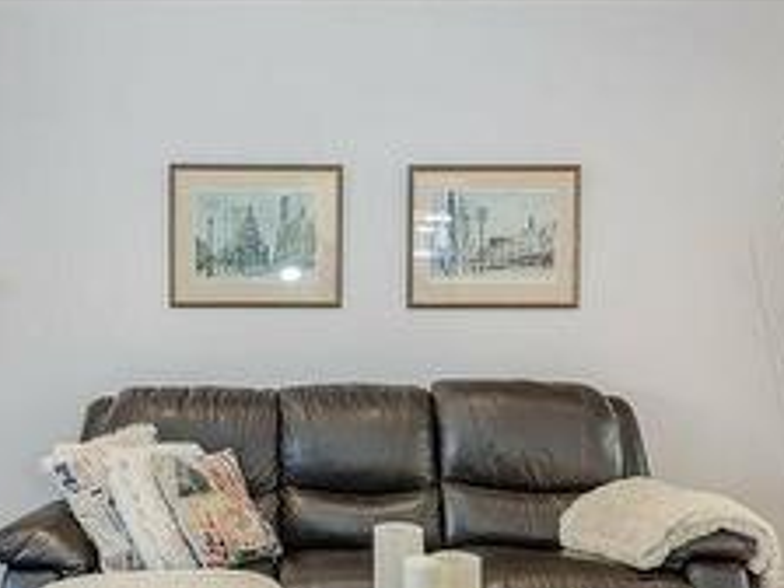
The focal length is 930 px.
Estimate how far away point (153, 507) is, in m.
2.627
